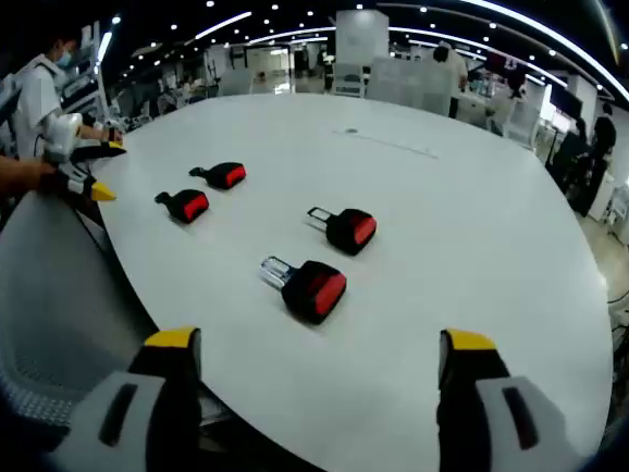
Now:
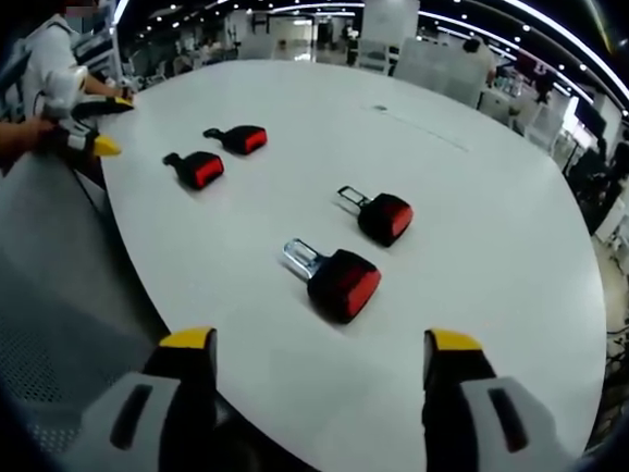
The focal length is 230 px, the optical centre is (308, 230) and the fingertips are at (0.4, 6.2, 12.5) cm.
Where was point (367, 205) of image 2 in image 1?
[333, 220]
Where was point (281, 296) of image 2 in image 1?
[259, 305]
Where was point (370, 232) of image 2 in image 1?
[337, 243]
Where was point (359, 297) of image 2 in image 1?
[326, 299]
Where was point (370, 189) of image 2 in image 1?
[338, 206]
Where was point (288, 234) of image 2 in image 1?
[265, 253]
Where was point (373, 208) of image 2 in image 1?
[338, 222]
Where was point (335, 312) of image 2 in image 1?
[306, 314]
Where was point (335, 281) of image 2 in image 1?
[304, 288]
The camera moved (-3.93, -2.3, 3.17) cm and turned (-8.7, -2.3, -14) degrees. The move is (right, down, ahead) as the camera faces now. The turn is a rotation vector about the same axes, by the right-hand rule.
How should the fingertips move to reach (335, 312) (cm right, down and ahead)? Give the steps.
Match in image 1: (306, 314)
Lens distortion: small
With the camera's turn undone = (306, 314) rotated by (8.7, 2.3, 14) degrees = (300, 275)
Parallax in y = 275 − 312 = -37 px
Pixels from centre = 275 − 230 = 45 px
Depth = (focal length × move down − pixels from centre × move ahead) / parallax = (230 × (-2.3) − 45 × 3.17) / (-37) = (-529 − 142.65) / (-37) = -671.65 / (-37) = 18.2 cm
Right of the camera ≈ 2.2 cm
Down from the camera ≈ 6.8 cm
From the fingertips = (right, down, depth) − fingertips = (2.2, 6.8, 18.2) − (0.4, 6.2, 12.5) = (1.8, 0.6, 5.7) cm
Between the fingers? no
